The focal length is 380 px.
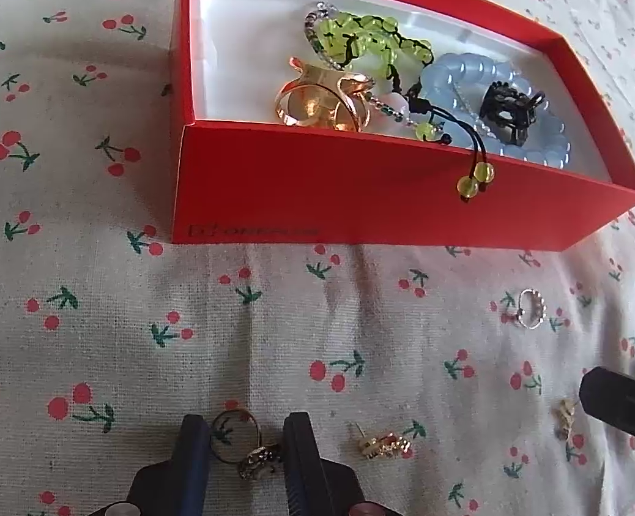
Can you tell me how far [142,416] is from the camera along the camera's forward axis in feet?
0.36

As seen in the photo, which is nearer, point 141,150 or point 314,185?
point 314,185

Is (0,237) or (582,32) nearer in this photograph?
(0,237)

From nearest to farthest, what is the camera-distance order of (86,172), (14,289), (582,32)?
(14,289), (86,172), (582,32)

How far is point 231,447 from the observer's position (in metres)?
0.12

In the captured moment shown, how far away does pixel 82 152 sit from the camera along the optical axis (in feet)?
0.43

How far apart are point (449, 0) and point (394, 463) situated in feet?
0.59

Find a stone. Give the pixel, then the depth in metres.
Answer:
(259, 463), 0.115 metres

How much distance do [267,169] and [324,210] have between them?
2.8 cm

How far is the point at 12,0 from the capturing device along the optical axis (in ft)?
0.50

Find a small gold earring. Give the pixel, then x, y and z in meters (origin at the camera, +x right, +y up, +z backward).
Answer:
[563,418], at (0.104, -0.062, -0.157)

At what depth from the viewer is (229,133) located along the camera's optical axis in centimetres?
9.3

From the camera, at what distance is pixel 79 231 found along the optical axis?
122mm

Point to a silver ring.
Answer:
(528, 309)

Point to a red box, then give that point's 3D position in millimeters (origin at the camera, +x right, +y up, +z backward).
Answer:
[373,204], at (16, 16, -131)

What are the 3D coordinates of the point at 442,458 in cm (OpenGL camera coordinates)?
(4.3, -6.5, -13.5)

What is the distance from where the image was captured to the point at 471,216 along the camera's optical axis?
14.8 cm

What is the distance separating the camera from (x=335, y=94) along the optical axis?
122 millimetres

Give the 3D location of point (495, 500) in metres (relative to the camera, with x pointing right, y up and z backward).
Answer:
(0.066, -0.082, -0.133)

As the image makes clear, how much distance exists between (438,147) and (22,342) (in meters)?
0.12

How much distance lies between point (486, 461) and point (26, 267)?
16.3 centimetres
